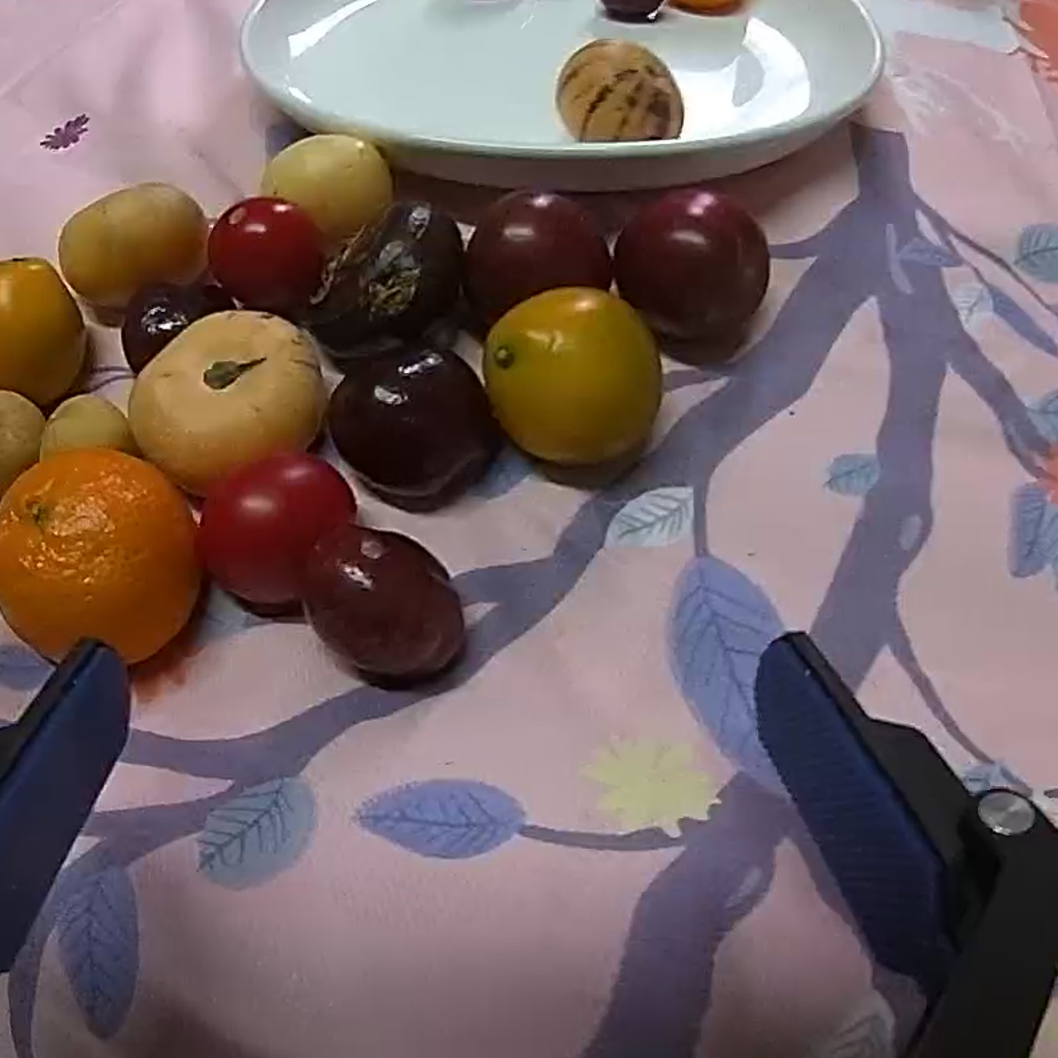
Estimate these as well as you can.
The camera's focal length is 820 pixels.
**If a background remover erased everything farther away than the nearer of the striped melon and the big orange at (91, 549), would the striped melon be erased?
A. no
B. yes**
B

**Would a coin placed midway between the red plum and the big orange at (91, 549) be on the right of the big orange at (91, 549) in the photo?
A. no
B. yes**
B

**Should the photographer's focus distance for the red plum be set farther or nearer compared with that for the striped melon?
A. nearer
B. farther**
A

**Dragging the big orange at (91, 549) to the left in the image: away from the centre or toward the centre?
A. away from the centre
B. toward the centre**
A

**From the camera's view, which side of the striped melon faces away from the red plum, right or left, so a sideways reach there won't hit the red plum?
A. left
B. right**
B

